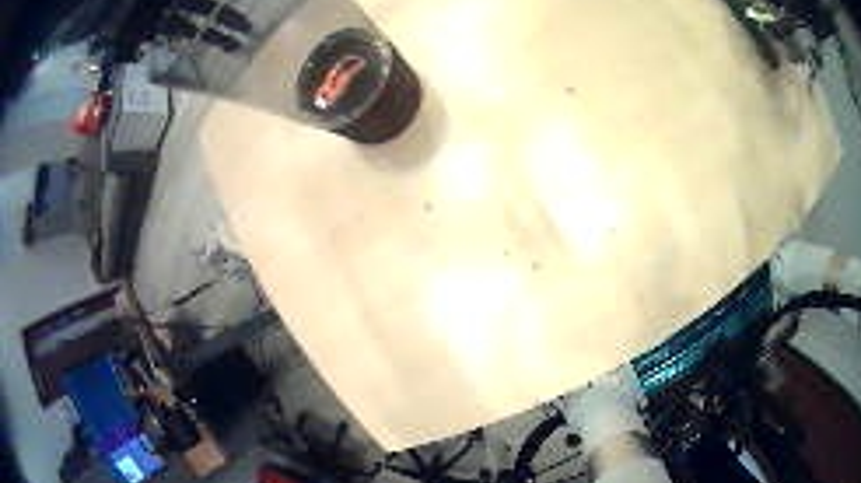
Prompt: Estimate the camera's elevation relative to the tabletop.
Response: 31.0 centimeters.

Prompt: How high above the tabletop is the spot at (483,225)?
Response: 0.0 centimeters.

